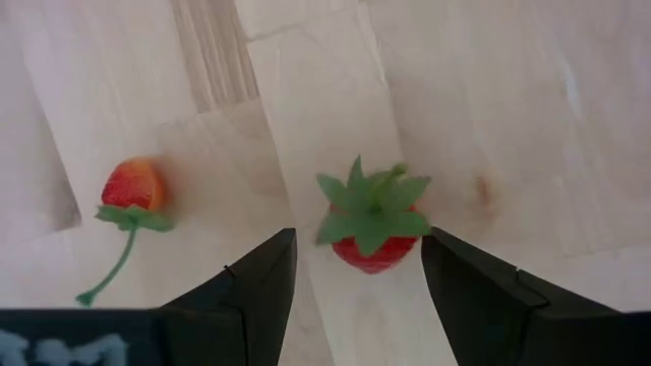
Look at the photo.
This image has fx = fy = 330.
> Should the hand be moved left or right to match up with the green stem at pixel (84,299)?
[a] right
[b] left
b
> In gripper-forward terms, how far away is the toy strawberry at pixel (134,188) from the tips?
1.7 cm
> quick check: the toy strawberry at pixel (134,188) left or right of the tool tip
[a] right
[b] left
b
> The toy strawberry at pixel (134,188) - up or down from the gripper axis in the wrist image?
[a] up
[b] down
a
